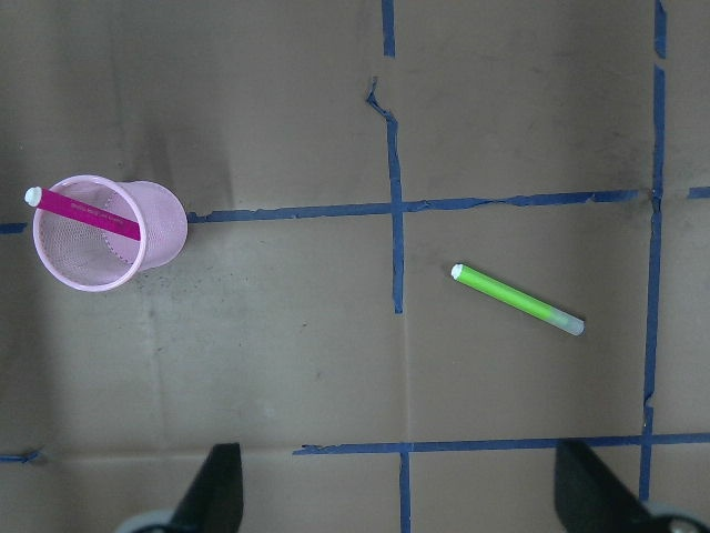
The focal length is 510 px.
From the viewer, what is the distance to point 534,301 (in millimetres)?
476

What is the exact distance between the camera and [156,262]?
440 millimetres

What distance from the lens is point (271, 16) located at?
1.498 ft

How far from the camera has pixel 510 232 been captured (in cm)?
47.7

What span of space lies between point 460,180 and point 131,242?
316mm

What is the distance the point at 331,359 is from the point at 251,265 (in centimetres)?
11.9

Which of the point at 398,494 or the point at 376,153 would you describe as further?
the point at 398,494

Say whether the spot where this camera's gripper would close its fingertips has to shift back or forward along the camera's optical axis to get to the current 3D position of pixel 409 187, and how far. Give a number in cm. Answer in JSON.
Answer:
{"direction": "forward", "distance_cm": 31.5}

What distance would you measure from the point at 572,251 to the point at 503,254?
65 millimetres

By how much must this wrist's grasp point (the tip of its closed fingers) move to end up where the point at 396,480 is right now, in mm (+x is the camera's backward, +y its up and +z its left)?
(-360, -160, -25)

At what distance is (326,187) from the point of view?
0.478m

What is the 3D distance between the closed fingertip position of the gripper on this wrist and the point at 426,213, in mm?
339

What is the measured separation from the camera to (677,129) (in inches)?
18.02

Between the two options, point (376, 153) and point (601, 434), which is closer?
point (376, 153)

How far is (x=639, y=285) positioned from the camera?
0.480 metres

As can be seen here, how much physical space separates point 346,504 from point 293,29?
18.26 inches

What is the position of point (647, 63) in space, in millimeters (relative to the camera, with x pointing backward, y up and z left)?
(-450, 176, -252)

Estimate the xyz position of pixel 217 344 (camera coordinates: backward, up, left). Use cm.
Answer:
(-50.5, -8.0, 14.1)

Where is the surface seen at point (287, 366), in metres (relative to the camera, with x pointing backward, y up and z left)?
(-0.506, -0.102, 0.073)

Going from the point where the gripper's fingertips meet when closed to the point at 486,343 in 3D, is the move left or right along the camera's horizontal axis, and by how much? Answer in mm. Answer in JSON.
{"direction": "right", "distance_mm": 110}

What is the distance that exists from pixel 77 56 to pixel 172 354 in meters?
0.293

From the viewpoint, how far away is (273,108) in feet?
1.537

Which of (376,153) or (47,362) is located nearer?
(376,153)

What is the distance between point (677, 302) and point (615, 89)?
206mm

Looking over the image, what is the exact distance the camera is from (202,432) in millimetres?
520
